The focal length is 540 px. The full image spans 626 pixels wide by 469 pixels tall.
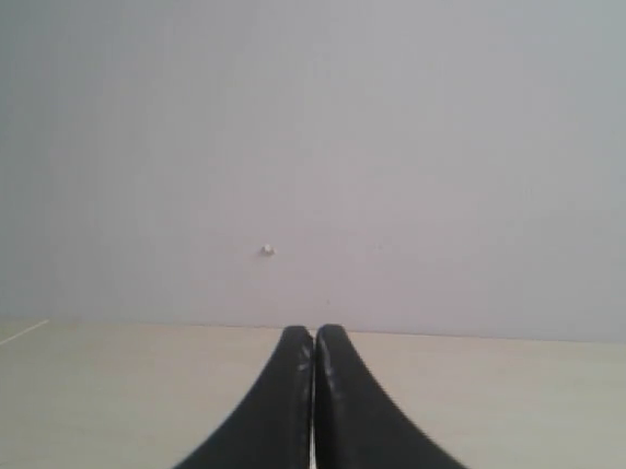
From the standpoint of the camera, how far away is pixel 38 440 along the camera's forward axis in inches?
24.00

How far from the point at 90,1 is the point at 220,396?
0.594 meters

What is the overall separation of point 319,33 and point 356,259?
299 millimetres

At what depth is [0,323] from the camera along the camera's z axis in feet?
3.294

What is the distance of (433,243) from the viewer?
68.8 centimetres

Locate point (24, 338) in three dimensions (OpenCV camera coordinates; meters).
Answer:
(-0.480, 0.173, 0.913)

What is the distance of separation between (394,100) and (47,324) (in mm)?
720

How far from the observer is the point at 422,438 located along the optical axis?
0.077 metres

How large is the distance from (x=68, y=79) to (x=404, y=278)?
60.5 cm

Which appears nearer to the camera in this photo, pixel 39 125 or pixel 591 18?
pixel 591 18

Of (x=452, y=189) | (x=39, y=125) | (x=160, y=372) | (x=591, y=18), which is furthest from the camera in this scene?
(x=39, y=125)

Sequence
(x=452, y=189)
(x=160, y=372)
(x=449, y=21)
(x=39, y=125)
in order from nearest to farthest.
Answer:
(x=449, y=21)
(x=452, y=189)
(x=160, y=372)
(x=39, y=125)

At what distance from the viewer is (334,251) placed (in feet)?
2.460

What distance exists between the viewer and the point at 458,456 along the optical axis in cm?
48.3

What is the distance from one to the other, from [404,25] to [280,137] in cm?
21.6

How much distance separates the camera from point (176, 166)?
0.818 m

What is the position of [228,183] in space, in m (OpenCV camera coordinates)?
(-0.125, -0.076, 0.789)

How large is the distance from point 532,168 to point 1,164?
0.882m

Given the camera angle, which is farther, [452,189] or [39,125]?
[39,125]

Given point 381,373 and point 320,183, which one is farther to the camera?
point 320,183

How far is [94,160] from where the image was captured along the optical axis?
878 millimetres

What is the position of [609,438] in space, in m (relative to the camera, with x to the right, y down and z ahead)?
(0.255, 0.176, 0.476)

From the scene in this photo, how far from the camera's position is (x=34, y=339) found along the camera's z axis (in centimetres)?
90.1
